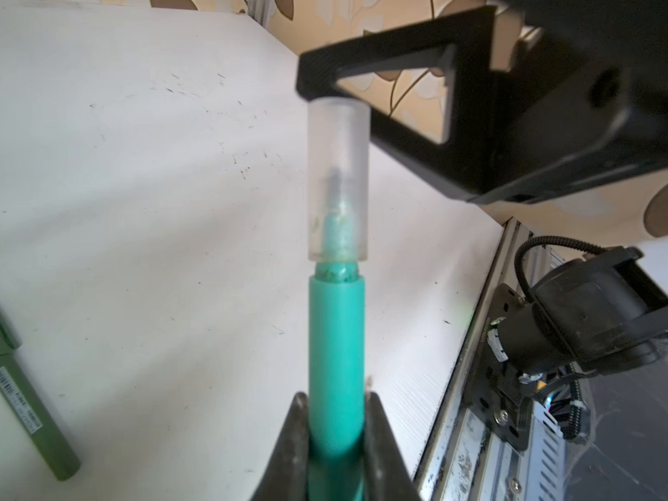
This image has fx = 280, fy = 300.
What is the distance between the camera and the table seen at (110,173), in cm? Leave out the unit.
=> 27.4
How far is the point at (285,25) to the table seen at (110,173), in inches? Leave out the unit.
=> 22.8
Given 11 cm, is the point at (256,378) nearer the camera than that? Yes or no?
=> No.
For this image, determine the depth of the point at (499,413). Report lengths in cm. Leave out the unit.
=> 26.8
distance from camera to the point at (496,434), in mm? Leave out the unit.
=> 267
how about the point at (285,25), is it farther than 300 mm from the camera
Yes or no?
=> Yes.
